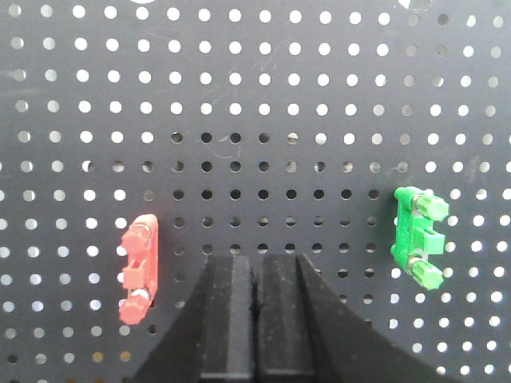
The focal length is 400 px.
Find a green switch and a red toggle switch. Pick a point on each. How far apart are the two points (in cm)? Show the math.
Green switch: pixel (419, 238), depth ~ 20.1 cm
Red toggle switch: pixel (140, 266), depth ~ 19.5 cm
Difference in the image plane ~ 14.0 cm
Depth difference = 20.1 - 19.5 = 0.6 cm
Total distance = sqrt(difference in the image plane**2 + depth difference**2) = sqrt(14.0**2 + 0.6**2) = 14.0 cm
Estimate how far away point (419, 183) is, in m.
0.23
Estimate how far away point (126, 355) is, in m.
0.23
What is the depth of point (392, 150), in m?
0.23
